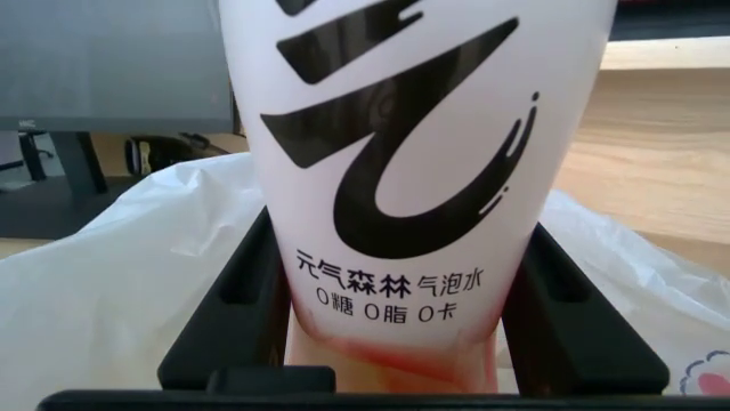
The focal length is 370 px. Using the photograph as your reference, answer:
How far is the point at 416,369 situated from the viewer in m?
0.089

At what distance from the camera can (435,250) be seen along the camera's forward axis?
6.9 centimetres

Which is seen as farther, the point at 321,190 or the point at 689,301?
the point at 689,301

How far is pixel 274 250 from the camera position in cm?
9.5

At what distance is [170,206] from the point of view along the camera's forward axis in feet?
0.437

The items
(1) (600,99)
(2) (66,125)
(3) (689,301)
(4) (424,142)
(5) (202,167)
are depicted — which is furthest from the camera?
(2) (66,125)

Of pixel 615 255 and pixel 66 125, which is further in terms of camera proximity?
pixel 66 125

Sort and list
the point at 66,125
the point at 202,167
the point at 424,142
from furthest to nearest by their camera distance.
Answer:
1. the point at 66,125
2. the point at 202,167
3. the point at 424,142

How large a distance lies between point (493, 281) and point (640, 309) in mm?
151

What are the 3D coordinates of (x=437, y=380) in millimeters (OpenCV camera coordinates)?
(18, 43, 92)

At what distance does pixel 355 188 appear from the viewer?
6.3cm

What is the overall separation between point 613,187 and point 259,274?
0.398 m

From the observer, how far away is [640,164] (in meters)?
0.358

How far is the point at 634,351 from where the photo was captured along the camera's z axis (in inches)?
2.70

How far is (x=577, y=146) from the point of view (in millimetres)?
374

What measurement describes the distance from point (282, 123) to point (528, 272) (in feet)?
0.213

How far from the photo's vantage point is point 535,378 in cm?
8.1

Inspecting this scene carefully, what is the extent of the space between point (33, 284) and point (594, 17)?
0.460ft

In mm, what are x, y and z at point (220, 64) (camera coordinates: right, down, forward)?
(-150, -149, 385)

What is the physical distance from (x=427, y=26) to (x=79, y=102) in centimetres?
50.0

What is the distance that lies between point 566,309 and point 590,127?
13.85 inches

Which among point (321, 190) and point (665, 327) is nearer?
point (321, 190)

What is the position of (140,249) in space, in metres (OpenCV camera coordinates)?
(-0.078, 0.015, 0.129)
